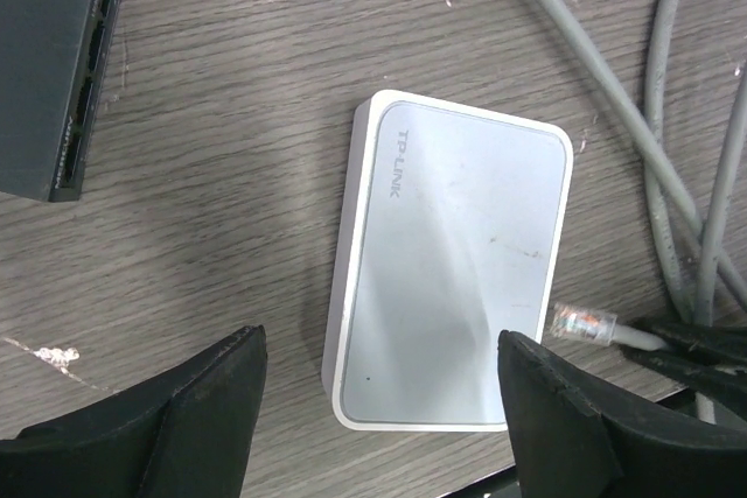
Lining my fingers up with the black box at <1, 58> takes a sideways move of 8.6 cm to the left.
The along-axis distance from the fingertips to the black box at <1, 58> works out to 3.0 cm.
